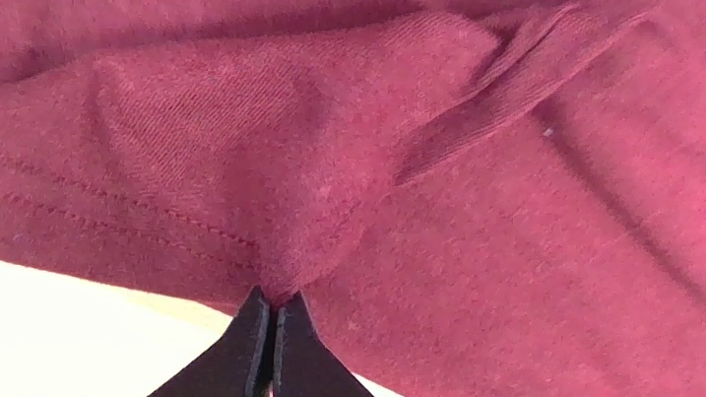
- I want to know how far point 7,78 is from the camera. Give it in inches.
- About 5.5in.
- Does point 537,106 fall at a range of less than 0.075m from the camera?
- no
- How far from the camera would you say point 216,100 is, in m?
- The camera is 0.137m from point 216,100.
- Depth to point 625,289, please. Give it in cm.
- I'd say 17.6cm.
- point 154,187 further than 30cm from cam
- no
